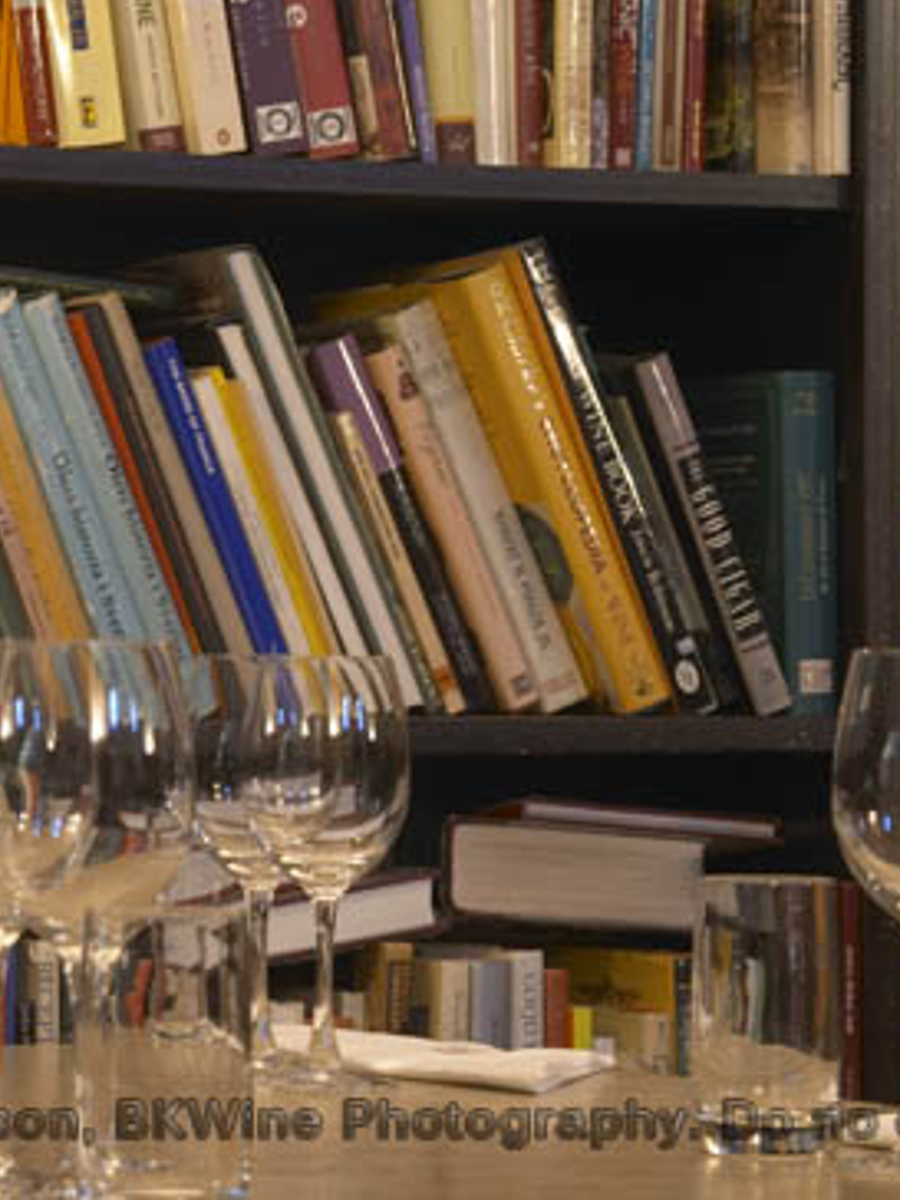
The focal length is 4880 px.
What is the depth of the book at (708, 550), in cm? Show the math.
Opposite edges: (646, 357), (776, 714)
True size ~ 23.5 cm
Apparent size = sqrt((776 - 646)**2 + (714 - 357)**2) = 380 px
Distance = focal length * true size / apparent size = 4880 * 23.5 / 380 = 301.8 cm
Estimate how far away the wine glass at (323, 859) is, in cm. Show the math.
Opposite edges: (331, 655), (331, 1087)
True size ~ 19.3 cm
Apparent size = 1087 - 655 = 432 px
Distance = focal length * true size / apparent size = 4880 * 19.3 / 432 = 218.0 cm
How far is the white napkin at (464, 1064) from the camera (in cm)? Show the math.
Opposite edges: (275, 1043), (603, 1073)
True size ~ 15.3 cm
Apparent size = sqrt((603 - 275)**2 + (1073 - 1043)**2) = 329 px
Distance = focal length * true size / apparent size = 4880 * 15.3 / 329 = 226.9 cm
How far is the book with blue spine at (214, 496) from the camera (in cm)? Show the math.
Opposite edges: (155, 339), (271, 654)
True size ~ 19.8 cm
Apparent size = sqrt((271 - 155)**2 + (654 - 339)**2) = 336 px
Distance = focal length * true size / apparent size = 4880 * 19.8 / 336 = 287.6 cm
